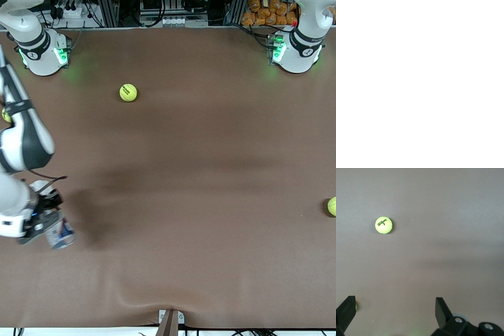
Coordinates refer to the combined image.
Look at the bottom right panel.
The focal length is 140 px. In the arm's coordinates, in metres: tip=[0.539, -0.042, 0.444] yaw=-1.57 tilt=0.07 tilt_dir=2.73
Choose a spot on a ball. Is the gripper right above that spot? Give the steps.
Ball: at (384, 225)
Going straight down, the gripper lands at: (404, 252)
Gap right in the picture: about -0.078 m
Gap up in the picture: about 0.118 m
Picture right, in the arm's axes = (cos(yaw), sin(yaw)) = (cos(-1.57), sin(-1.57)) = (0.001, -1.000)
Picture up, in the arm's axes = (-sin(yaw), cos(yaw)) = (1.000, 0.001)
Move = gap right * picture right + gap up * picture up = -0.078 * (0.001, -1.000) + 0.118 * (1.000, 0.001) = (0.118, 0.078) m
New position = tip + move = (0.539, -0.042) + (0.118, 0.078) = (0.657, 0.036) m
Distance to move = sqrt(0.118^2 + 0.078^2) = 0.141 m
Lined up (within 0.02 m)? 0.141 >= 0.02, so no
